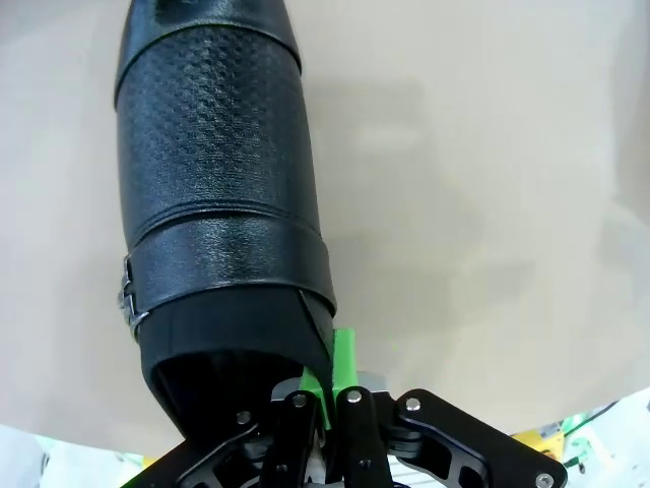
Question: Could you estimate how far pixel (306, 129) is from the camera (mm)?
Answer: roughly 134 mm

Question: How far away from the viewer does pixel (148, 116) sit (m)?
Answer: roughly 0.109 m

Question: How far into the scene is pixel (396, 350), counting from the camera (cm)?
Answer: roughly 21.7 cm

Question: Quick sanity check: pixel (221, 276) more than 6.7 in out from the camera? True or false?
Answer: false

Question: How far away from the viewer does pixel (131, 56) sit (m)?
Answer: roughly 0.115 m

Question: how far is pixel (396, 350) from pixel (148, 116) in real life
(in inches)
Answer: roughly 7.2 in

